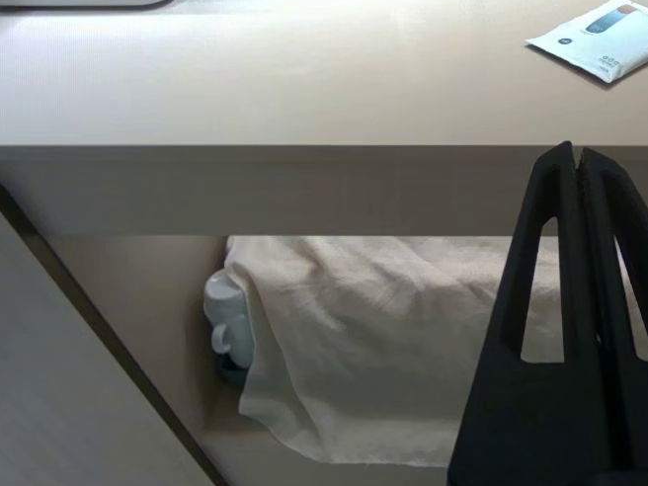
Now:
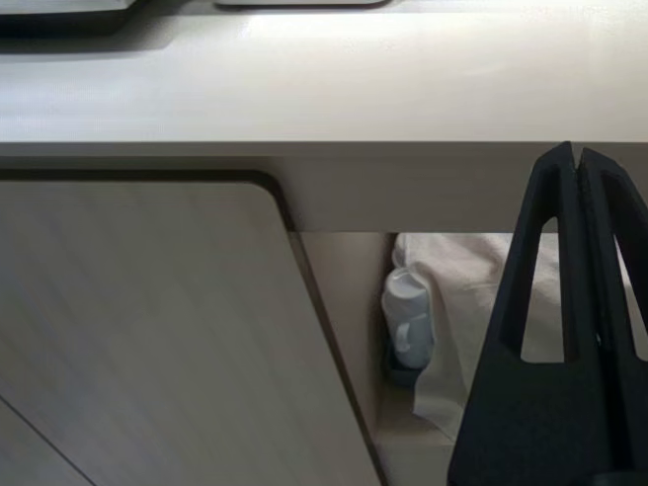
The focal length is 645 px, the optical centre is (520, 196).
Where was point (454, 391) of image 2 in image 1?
[283, 392]
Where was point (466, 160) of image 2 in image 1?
[170, 163]
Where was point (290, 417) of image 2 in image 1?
[99, 418]
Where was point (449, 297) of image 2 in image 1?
[267, 298]
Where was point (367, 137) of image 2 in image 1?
[68, 141]
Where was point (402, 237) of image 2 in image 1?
[231, 239]
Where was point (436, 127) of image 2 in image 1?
[142, 131]
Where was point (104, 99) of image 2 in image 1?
out of view
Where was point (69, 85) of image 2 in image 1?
out of view
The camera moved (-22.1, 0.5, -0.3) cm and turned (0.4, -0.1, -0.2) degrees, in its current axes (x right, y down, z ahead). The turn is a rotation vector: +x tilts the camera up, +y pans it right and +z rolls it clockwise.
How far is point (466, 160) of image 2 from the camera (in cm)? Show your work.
In image 1: (170, 163)
Lens distortion: small
Without the rotation = (170, 163) rotated by (-0.4, 0.1, 0.2) degrees = (172, 166)
Disparity in x = 172 - 466 = -294 px
Pixels from centre = 172 - 520 = -348 px
Depth = (focal length * move right - pixels from centre * move ahead) / disparity = (645 * (-22.1) - (-348) * (-0.3)) / (-294) = (-14254.5 - 104.4) / (-294) = -14358.9 / (-294) = 48.8 cm
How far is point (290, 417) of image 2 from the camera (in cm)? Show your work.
In image 1: (99, 418)
Lens distortion: small
Without the rotation = (99, 418) rotated by (-0.4, 0.1, 0.2) degrees = (99, 421)
Disparity in x = 99 - 290 = -191 px
Pixels from centre = 99 - 520 = -421 px
Depth = (focal length * move right - pixels from centre * move ahead) / disparity = (645 * (-22.1) - (-421) * (-0.3)) / (-191) = (-14254.5 - 126.3) / (-191) = -14380.8 / (-191) = 75.3 cm
